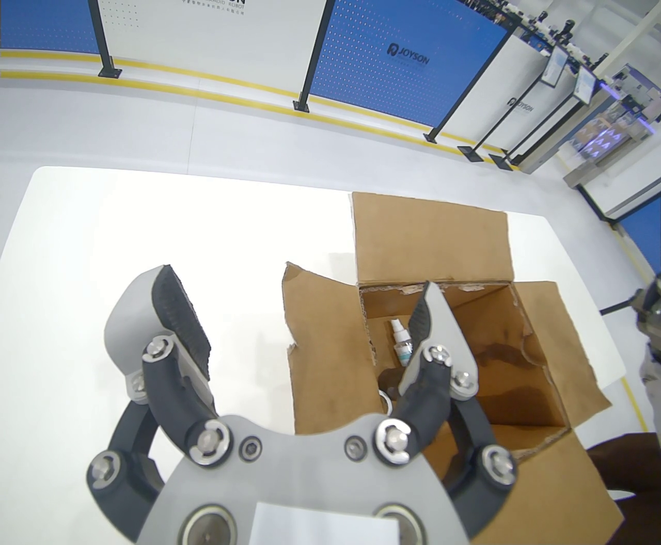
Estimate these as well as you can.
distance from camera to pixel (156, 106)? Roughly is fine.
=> Around 65 inches
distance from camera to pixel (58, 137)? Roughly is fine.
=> Around 52 inches
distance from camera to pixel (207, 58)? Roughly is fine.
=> Around 70 inches
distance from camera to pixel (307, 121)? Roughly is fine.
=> Around 83 inches
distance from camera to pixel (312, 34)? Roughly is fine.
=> Around 68 inches
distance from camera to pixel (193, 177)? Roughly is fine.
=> Around 19 inches
